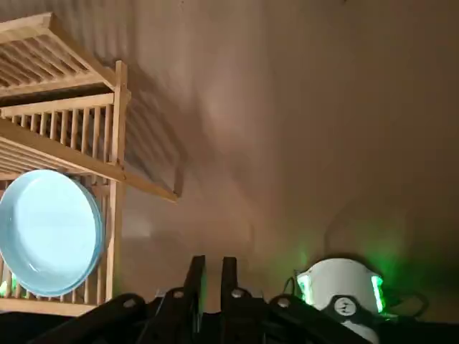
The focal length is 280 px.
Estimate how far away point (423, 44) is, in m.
0.38
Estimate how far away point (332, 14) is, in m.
0.38
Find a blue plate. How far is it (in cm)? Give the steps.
Pixel: (51, 226)
Edges: (52, 170), (52, 296)
Apparent span = 296 − 170 = 126 px
Actual span ≈ 18.8 cm
Depth = focal length × actual span / apparent span = 280 × 18.8 / 126 = 41.8 cm
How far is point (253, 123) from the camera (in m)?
0.49
